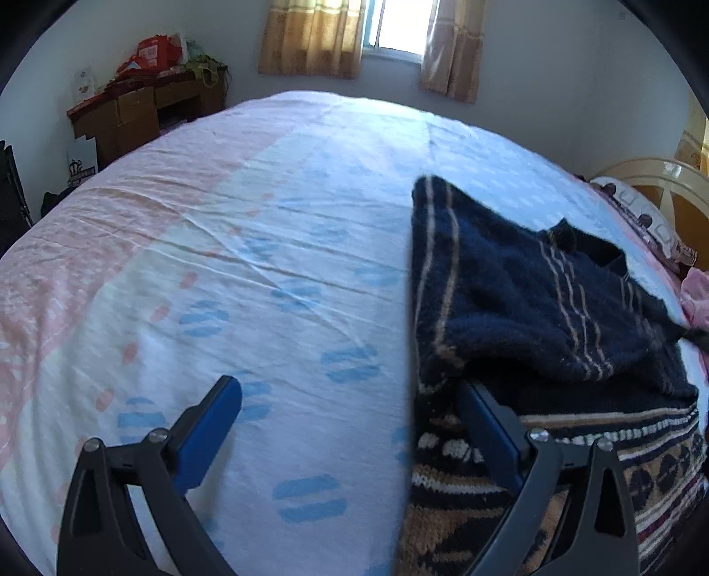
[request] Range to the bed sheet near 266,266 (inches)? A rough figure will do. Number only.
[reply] 7
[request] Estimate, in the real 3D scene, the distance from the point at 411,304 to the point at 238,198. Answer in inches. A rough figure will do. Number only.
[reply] 7
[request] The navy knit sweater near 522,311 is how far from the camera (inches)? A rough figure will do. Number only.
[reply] 6
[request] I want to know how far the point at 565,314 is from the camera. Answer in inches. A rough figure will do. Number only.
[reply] 6
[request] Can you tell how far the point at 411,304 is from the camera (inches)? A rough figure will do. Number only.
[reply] 7
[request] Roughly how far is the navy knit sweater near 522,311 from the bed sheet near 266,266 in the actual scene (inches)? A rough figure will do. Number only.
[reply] 7
